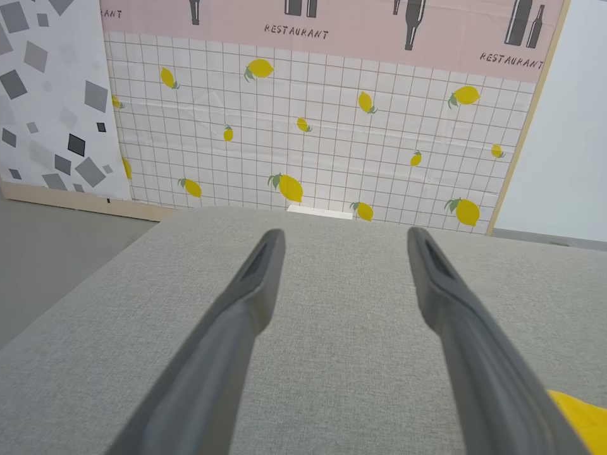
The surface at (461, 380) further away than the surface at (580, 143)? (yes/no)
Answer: no
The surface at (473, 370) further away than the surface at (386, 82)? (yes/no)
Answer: no
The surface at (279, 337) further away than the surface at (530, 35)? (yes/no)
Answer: no
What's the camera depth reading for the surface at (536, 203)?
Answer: 103.0 cm
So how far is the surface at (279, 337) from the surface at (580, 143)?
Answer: 119.4 cm
